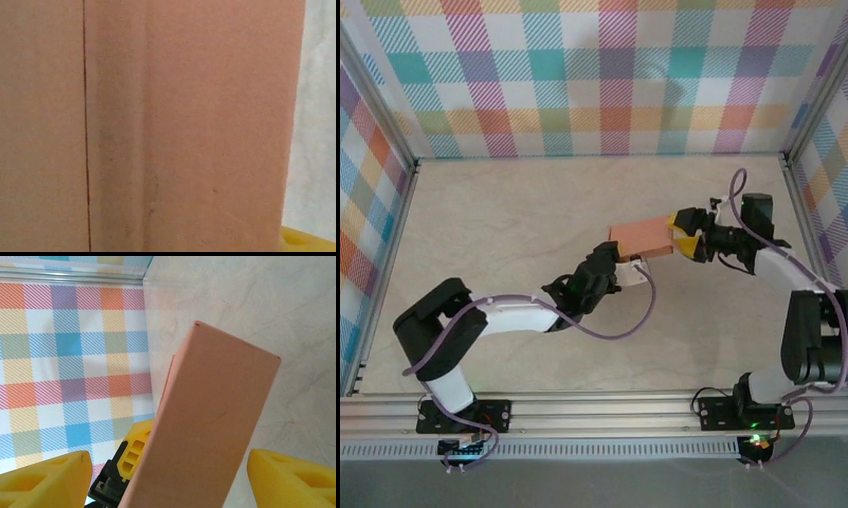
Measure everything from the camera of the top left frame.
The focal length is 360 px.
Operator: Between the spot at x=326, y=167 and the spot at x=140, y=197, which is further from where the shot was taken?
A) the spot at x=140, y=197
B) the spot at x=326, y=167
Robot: B
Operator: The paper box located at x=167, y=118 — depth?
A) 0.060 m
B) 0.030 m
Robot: A
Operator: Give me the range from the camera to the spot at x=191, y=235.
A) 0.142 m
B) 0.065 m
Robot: B
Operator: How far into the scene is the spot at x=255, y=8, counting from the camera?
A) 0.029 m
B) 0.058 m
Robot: B
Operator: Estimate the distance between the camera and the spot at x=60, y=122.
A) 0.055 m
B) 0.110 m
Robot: A
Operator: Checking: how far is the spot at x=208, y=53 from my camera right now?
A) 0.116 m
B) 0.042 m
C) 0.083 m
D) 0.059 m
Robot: D
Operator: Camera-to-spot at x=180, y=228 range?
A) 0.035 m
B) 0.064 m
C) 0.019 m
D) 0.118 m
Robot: B
